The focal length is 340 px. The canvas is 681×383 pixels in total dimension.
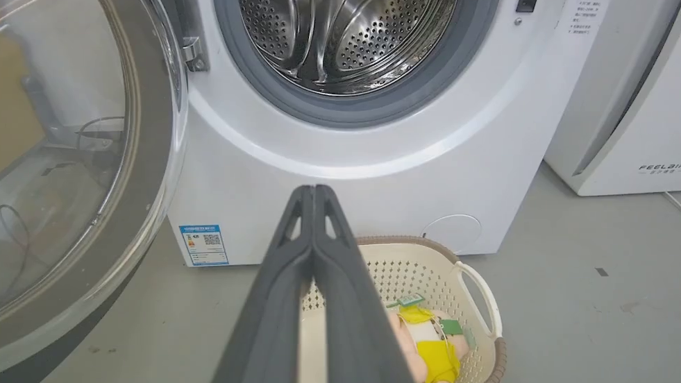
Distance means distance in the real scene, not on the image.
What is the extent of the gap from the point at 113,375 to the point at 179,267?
0.21 metres

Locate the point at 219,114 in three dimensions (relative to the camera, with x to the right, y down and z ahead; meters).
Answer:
(-0.169, -0.106, 0.455)

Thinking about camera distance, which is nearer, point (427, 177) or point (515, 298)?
point (427, 177)

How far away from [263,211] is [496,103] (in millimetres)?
386

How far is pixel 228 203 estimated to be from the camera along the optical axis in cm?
53.7

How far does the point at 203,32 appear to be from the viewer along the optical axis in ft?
1.27

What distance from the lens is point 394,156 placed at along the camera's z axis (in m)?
0.53

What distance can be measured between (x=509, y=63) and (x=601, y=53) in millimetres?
463

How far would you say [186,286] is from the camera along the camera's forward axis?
2.085 ft

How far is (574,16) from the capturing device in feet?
1.31

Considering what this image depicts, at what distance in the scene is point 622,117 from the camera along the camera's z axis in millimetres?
732

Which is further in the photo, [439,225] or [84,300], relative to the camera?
[439,225]

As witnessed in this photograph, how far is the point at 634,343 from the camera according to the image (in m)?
0.58

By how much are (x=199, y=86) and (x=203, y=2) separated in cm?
10.3

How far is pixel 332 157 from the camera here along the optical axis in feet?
1.69

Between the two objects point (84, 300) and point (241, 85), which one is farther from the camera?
point (241, 85)

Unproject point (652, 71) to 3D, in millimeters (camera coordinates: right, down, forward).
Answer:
(597, -230, 644)
